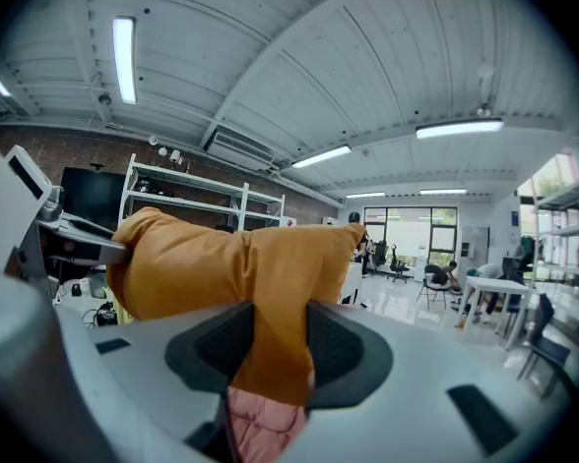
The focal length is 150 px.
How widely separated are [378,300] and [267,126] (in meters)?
3.934

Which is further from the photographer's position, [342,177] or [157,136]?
[342,177]

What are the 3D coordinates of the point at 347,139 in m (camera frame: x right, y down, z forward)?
(1.017, -1.603, 2.261)

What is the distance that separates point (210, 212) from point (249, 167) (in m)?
1.339

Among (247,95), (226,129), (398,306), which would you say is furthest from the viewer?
(398,306)

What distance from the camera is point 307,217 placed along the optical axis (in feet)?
16.041

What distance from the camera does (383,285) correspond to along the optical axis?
3.607 m

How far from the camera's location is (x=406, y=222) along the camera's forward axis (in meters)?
4.302

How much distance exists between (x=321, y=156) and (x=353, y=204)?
10.947ft

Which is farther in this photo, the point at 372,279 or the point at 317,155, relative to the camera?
the point at 372,279

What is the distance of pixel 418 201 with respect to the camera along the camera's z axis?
13.057 ft

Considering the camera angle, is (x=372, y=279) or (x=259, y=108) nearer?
(x=259, y=108)

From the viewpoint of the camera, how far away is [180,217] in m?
2.392

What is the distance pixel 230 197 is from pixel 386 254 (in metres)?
5.194

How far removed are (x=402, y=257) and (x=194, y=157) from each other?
6.479 m

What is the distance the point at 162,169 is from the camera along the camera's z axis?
5.487 ft

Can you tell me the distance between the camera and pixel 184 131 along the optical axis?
6.847 ft

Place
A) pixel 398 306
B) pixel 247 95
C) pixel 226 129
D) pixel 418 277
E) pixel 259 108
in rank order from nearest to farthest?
pixel 247 95 → pixel 259 108 → pixel 226 129 → pixel 398 306 → pixel 418 277

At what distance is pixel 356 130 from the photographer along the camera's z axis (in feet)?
6.530

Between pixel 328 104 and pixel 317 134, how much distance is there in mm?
682

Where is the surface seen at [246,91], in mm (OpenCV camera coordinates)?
(-532, -1792, 1431)

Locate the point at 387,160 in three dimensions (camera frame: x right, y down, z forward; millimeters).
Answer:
(2106, -1495, 2694)

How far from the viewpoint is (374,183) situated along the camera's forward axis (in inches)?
144.18
